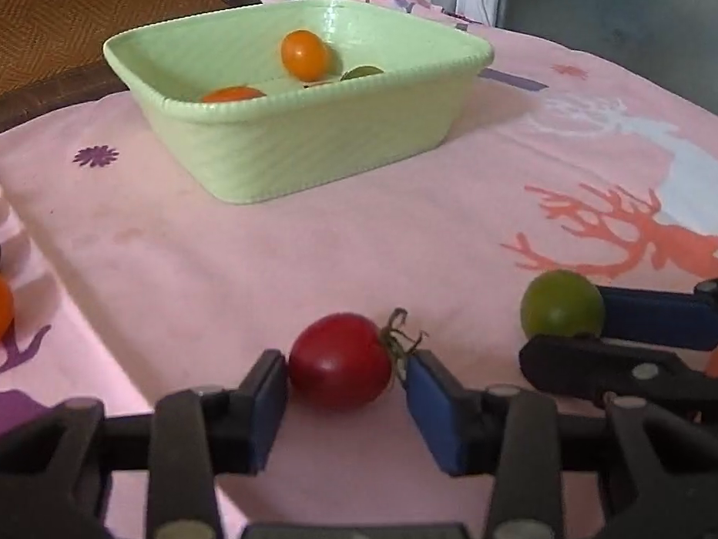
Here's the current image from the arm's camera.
Looking at the picture, what's the actual width of the red tomato near (337, 360)?
[A] 26 millimetres
[B] 66 millimetres
[C] 105 millimetres
[D] 41 millimetres
A

Estimate the camera's range to the red tomato near (337, 360).
[A] 60 millimetres
[B] 142 millimetres
[C] 92 millimetres
[D] 39 millimetres
B

Estimate how far from the lens the light green basket is.
[A] 113 millimetres
[B] 230 millimetres
B

